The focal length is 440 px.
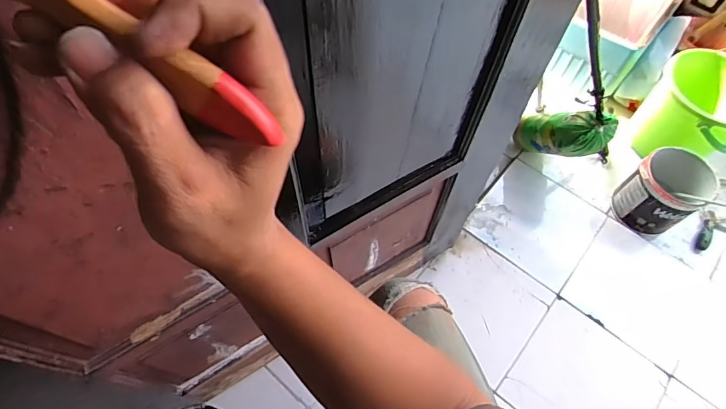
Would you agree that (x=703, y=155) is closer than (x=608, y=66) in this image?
Yes

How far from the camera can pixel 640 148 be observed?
4.363 ft

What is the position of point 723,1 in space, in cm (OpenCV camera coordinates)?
(114.7, -64.5, 139.0)

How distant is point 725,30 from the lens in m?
1.380

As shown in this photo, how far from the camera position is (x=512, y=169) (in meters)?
1.279

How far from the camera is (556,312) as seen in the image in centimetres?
106.6

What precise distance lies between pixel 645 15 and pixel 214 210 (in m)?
1.417

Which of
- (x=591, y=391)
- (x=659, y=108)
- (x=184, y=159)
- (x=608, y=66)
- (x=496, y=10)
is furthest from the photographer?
(x=608, y=66)

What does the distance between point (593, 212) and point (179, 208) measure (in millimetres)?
1288

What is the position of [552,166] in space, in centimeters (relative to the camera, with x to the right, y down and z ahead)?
(56.5, -11.2, 130.4)

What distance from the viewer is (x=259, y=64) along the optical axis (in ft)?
0.503

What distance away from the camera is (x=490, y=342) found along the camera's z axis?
1.054 meters

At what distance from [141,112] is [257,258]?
8.5 centimetres

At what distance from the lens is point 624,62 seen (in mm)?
1274

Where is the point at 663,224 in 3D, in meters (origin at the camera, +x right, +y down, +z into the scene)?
(0.780, 0.053, 1.134)

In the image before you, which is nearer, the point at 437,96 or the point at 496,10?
the point at 496,10

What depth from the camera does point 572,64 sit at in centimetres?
135.1

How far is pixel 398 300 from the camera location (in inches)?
23.04

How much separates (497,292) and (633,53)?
78.5 centimetres

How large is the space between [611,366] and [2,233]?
1.181m

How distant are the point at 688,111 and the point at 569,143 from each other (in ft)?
1.147

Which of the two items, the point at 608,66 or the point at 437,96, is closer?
the point at 437,96

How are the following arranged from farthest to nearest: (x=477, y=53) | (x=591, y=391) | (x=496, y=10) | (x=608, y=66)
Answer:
1. (x=608, y=66)
2. (x=591, y=391)
3. (x=477, y=53)
4. (x=496, y=10)
